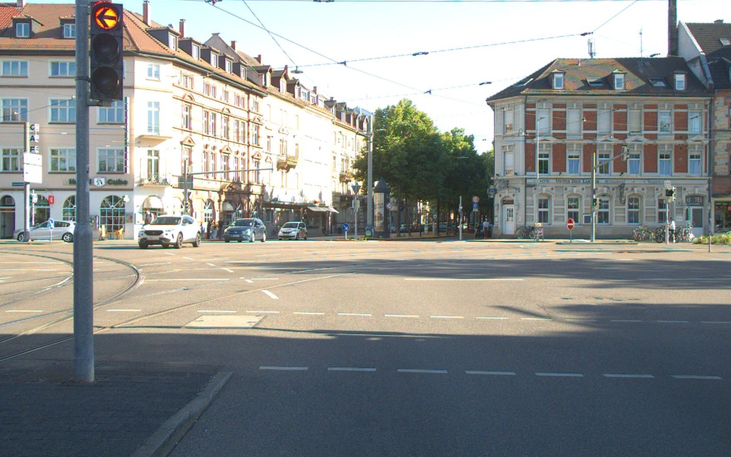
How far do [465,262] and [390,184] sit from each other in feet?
167

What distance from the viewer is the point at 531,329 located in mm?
9673

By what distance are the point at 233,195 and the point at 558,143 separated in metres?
31.4

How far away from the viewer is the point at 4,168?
57565mm

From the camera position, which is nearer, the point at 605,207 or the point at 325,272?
the point at 325,272

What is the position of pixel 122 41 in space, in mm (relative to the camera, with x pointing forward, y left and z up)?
(6230, 2137, 1565)

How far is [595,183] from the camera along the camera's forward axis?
5764 centimetres

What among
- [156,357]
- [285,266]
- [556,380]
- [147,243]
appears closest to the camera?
[556,380]

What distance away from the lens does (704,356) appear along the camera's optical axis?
8036 millimetres

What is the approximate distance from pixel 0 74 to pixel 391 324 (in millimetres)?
57421

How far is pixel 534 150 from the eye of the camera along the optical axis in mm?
57595

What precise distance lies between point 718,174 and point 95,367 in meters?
60.5

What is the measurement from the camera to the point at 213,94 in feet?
219

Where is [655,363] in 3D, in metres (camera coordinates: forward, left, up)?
(7.62, -3.12, -1.38)

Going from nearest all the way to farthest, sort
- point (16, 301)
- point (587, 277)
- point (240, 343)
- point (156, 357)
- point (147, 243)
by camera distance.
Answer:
point (156, 357) < point (240, 343) < point (16, 301) < point (587, 277) < point (147, 243)

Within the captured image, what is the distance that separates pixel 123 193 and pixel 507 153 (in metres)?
31.6

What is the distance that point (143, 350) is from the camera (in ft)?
24.9

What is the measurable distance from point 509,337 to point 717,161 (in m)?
56.1

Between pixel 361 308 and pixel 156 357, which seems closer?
pixel 156 357

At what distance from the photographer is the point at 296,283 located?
15135mm

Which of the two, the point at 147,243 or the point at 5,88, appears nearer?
the point at 147,243

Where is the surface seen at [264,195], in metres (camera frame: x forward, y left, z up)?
(76.63, 10.88, 3.38)

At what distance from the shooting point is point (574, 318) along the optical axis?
10798 mm
